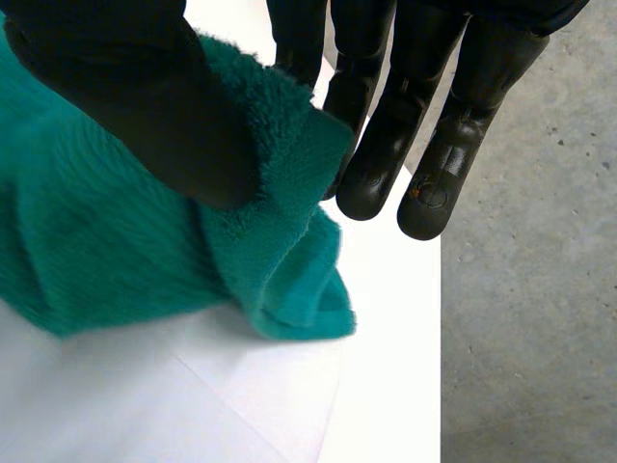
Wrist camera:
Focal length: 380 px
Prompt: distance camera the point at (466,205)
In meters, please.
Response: About 0.656 meters.

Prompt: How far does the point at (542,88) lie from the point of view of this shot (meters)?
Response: About 0.541 meters.

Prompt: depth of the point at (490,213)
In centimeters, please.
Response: About 64.9 centimeters.

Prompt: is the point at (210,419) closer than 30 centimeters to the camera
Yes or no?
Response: Yes.

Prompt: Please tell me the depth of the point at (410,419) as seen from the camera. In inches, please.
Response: About 11.7 inches.

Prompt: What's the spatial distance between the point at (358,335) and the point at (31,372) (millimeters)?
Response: About 210 millimeters.

